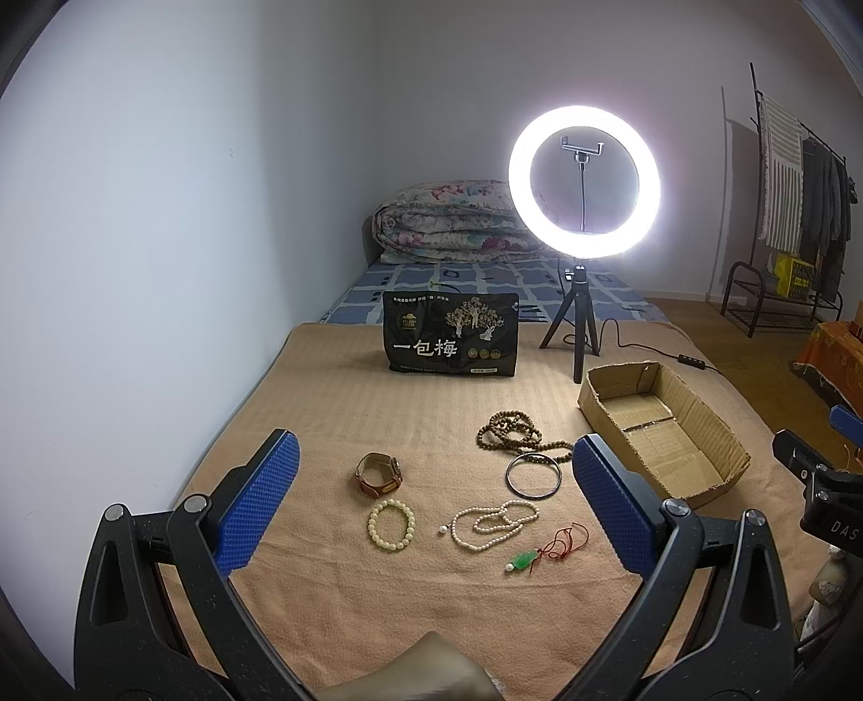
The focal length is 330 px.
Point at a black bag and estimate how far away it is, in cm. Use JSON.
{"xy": [451, 340], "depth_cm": 57.4}
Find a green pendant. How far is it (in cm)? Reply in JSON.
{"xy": [524, 561], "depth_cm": 27.5}
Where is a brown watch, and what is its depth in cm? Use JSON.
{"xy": [379, 475], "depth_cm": 39.3}
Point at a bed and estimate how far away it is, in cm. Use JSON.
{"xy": [335, 399], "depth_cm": 53.3}
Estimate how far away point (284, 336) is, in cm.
69.7
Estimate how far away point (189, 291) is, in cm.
39.6
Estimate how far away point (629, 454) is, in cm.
32.6
